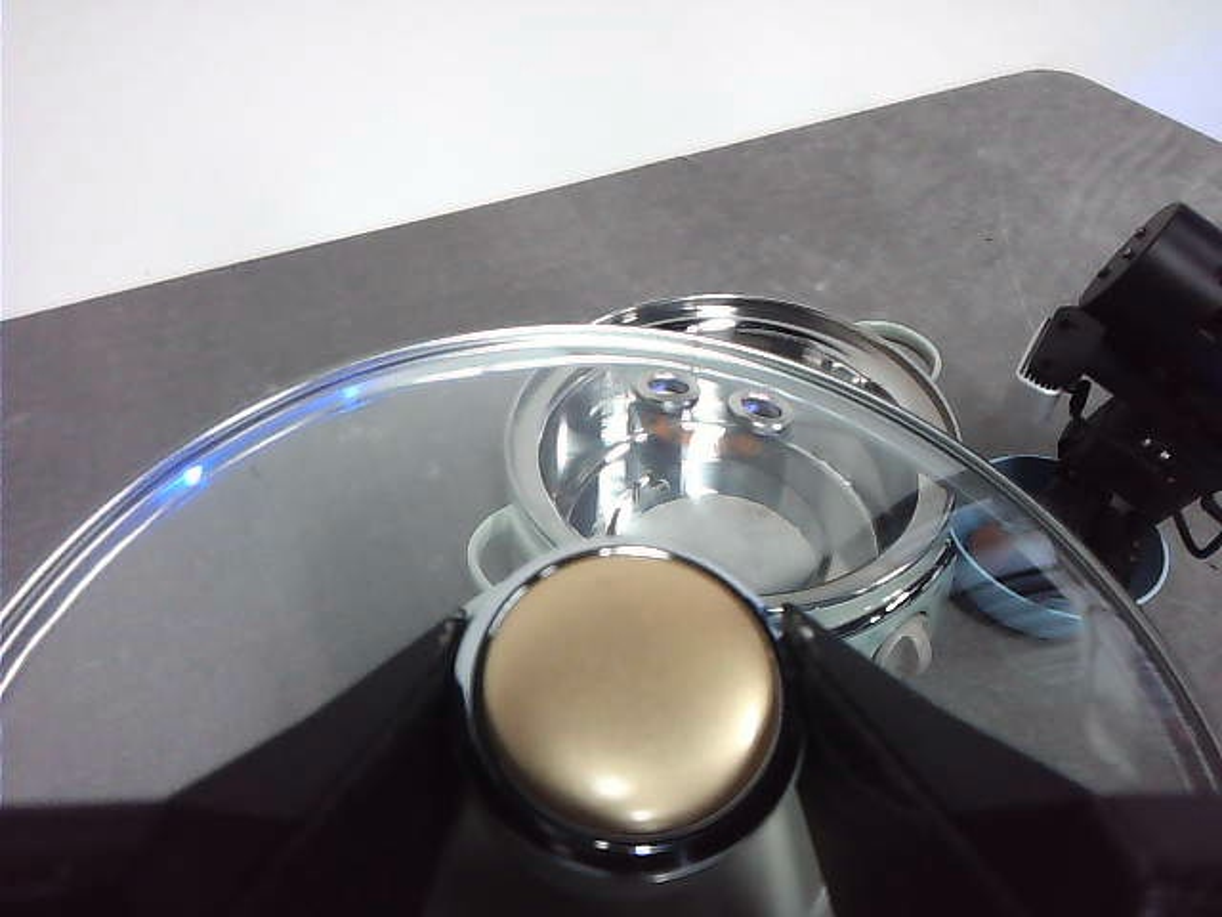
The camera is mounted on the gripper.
Relative to the camera, the round knob at column 631, row 677 sits at a depth of 10.1 centimeters.
The breadth of the round knob at column 631, row 677 is about 3.5 centimeters.
